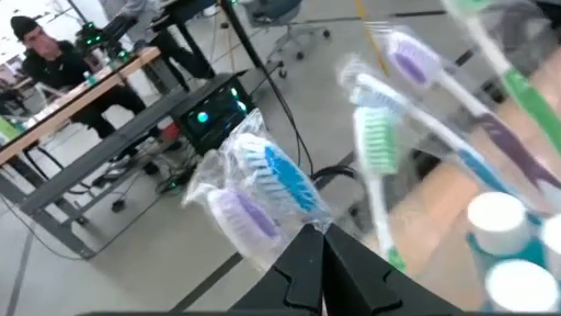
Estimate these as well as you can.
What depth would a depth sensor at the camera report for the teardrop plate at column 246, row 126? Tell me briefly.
No teardrop plate in view, so I can't say.
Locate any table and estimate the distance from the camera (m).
column 72, row 106, 1.99 m
